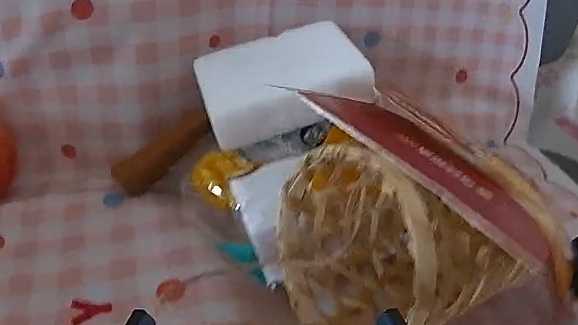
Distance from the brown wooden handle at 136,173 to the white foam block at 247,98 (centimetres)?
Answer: 8.8
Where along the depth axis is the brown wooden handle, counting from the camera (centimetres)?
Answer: 27.5
